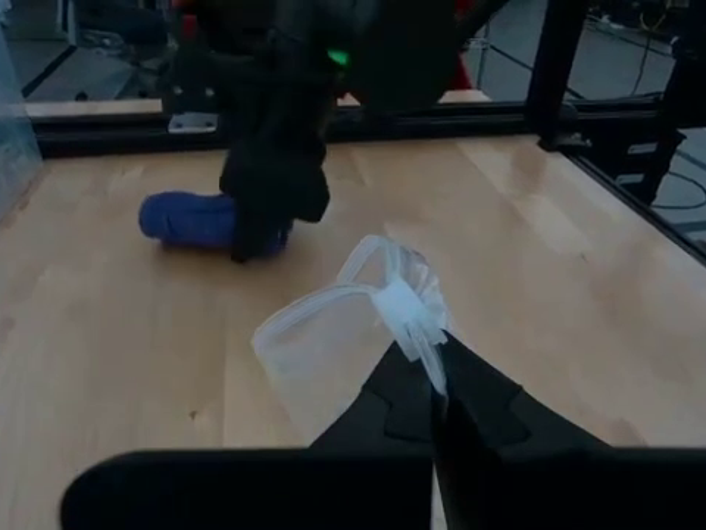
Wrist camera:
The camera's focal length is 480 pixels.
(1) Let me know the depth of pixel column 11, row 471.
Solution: 22.8 centimetres
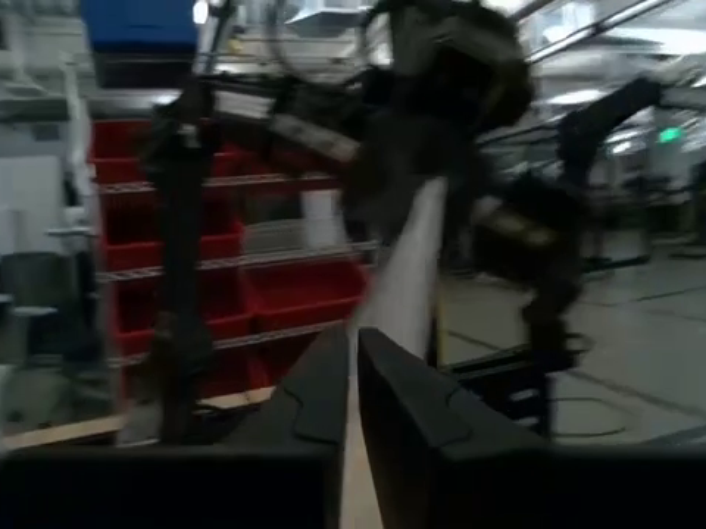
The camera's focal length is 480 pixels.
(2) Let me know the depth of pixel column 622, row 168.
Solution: 537.9 centimetres
